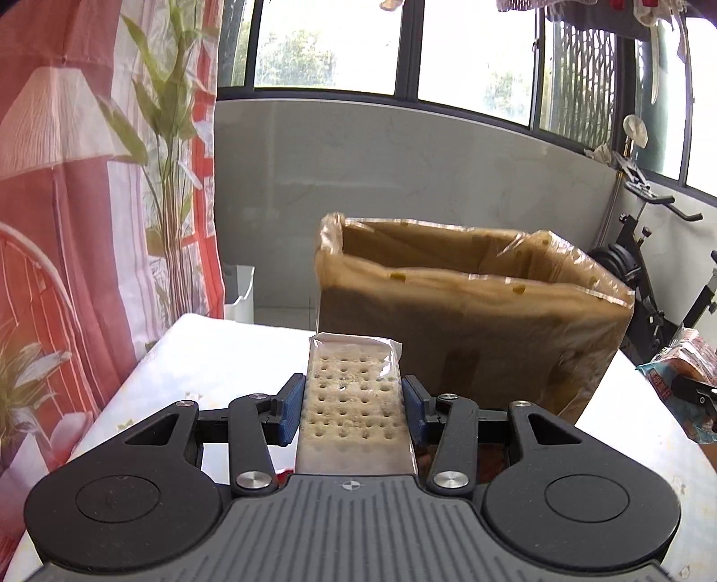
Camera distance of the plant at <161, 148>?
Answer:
about 46.8 cm
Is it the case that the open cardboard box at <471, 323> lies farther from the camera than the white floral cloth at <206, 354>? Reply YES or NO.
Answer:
NO
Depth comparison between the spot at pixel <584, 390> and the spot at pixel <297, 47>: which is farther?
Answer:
the spot at pixel <297, 47>
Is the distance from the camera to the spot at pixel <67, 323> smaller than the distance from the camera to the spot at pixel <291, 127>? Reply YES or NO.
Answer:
YES
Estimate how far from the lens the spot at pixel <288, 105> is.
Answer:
about 120.7 cm
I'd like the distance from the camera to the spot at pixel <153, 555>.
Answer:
about 3.5 cm
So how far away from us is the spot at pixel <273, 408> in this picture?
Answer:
about 10.5 cm
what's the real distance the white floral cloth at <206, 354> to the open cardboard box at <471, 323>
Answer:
about 40.3 cm
